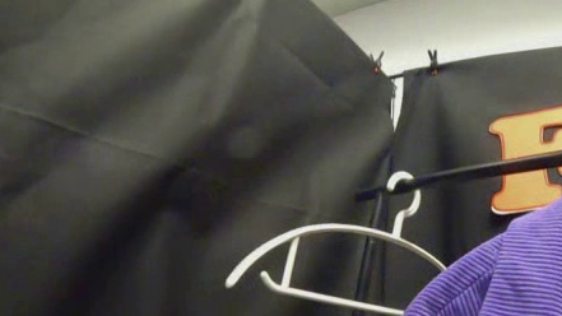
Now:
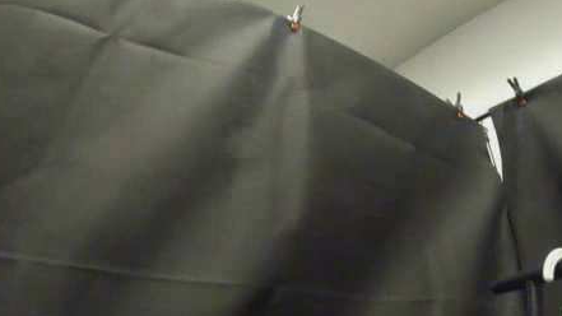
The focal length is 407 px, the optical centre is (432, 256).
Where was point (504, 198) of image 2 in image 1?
[391, 146]
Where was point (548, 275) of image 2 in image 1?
[391, 187]
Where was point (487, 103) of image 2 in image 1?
[403, 66]
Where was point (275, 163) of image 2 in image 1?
[214, 74]
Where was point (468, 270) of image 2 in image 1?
[343, 197]
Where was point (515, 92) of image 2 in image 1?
[430, 62]
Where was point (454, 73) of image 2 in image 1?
[384, 34]
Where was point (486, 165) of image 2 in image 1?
[384, 115]
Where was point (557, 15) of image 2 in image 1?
[504, 6]
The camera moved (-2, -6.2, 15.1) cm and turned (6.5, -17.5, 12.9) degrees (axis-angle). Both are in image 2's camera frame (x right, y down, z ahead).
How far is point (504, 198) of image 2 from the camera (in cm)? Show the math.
Match in image 1: (391, 146)
Lens distortion: too large to triangulate
Depth: about 98.8 cm
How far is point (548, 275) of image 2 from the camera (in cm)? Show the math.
Match in image 1: (391, 187)
Lens distortion: too large to triangulate
Depth: about 32.8 cm
